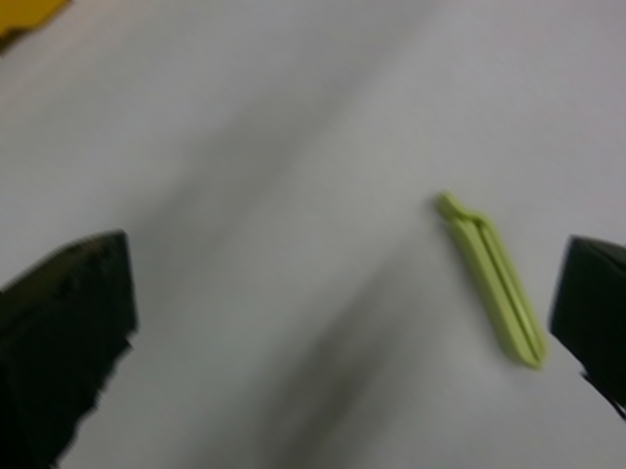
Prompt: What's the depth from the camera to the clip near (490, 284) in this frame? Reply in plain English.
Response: Roughly 5.7 in from the viewpoint.

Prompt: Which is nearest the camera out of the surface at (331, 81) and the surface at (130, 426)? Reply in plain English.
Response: It's the surface at (130, 426).

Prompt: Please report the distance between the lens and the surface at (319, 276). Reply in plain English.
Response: 6.2 in, roughly.

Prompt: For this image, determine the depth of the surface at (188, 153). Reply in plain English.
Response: Around 6.5 in.

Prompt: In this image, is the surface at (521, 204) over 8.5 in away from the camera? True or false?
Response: false

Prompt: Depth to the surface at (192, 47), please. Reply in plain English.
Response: It's about 6.9 in away.

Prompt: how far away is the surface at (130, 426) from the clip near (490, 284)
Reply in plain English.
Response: Approximately 5.3 in.

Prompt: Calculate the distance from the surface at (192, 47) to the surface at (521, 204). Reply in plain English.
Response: Close to 5.8 in.

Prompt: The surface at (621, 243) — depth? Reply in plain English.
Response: Estimated at 6.3 in.

